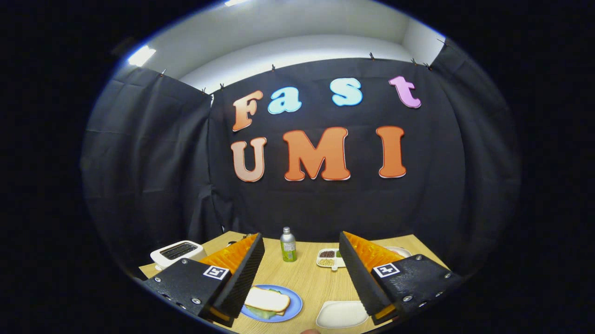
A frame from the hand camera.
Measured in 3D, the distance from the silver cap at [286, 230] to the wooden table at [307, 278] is 24.1 cm.
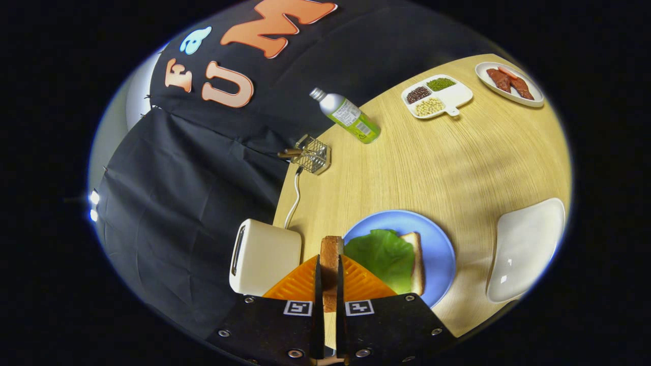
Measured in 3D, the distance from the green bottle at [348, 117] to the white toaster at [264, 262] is 40.3 cm.
